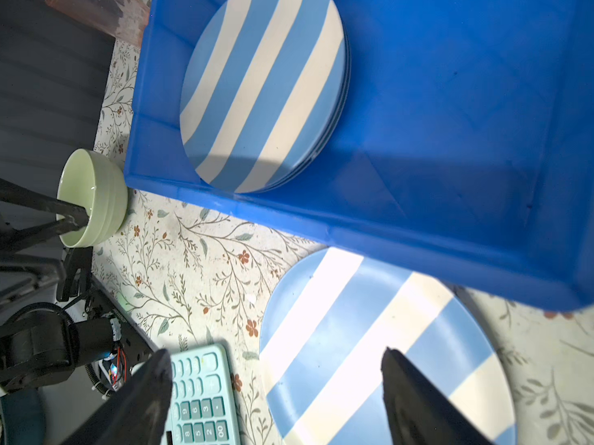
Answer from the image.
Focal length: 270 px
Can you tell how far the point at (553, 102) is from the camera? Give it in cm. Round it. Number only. 18
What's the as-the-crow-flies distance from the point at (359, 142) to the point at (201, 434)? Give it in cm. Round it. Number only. 34
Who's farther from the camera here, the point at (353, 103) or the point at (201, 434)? point at (201, 434)
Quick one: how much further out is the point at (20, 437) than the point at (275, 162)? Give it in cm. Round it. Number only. 31
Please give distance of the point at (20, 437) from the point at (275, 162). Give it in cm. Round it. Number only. 80
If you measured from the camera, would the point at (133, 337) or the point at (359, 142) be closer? point at (359, 142)
